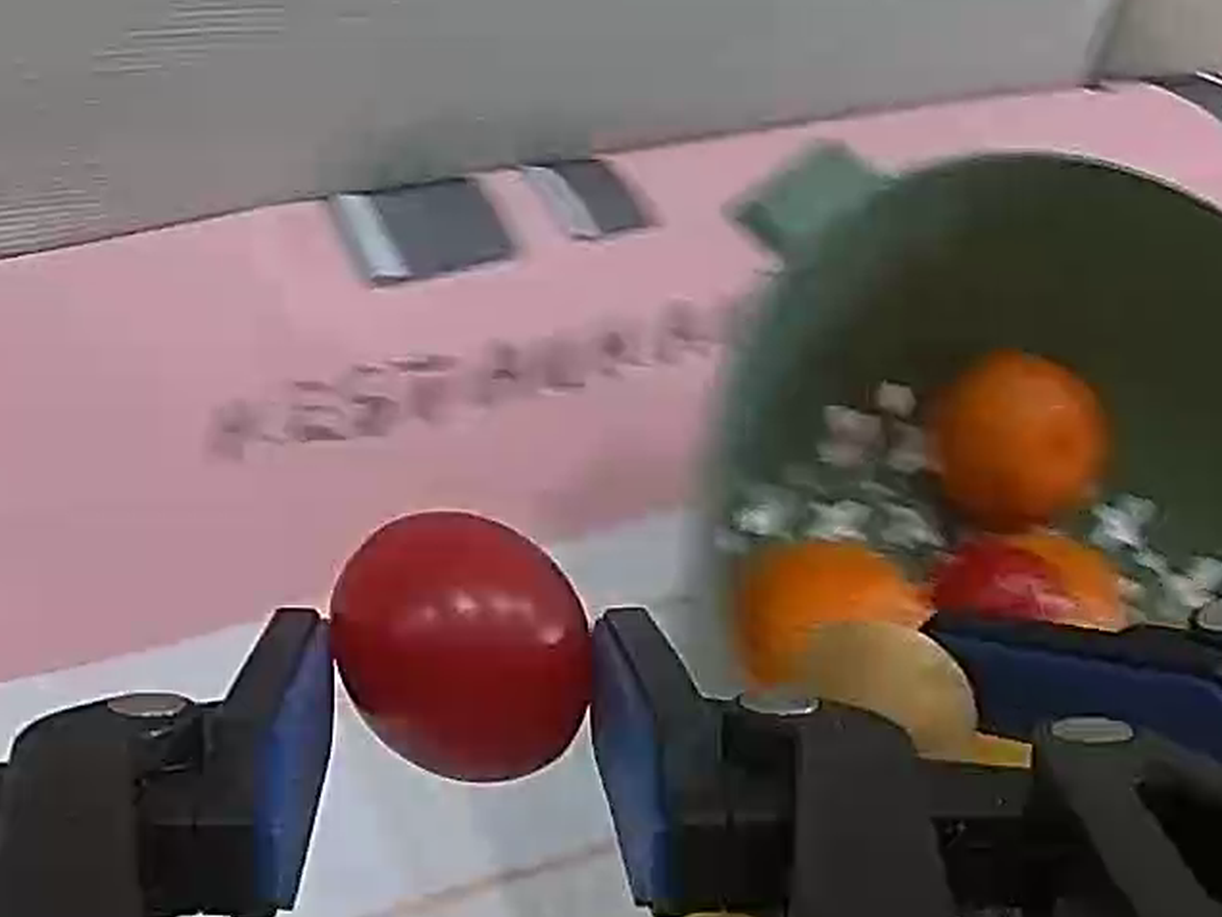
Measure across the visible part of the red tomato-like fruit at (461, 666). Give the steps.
Physical size ~ 2.8 cm
Endpoints: (461, 514), (461, 781)
Size in pixels = 781 - 514 = 267 px
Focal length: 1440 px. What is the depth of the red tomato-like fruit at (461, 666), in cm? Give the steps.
Depth = focal length * physical size / size in pixels = 1440 * 2.8 / 267 = 15.1 cm
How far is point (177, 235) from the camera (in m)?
0.371
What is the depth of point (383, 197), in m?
0.391
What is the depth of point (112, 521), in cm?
30.5
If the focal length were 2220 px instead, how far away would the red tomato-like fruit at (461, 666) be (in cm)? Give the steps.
Depth = focal length * physical size / size in pixels = 2220 * 2.8 / 267 = 23.3 cm
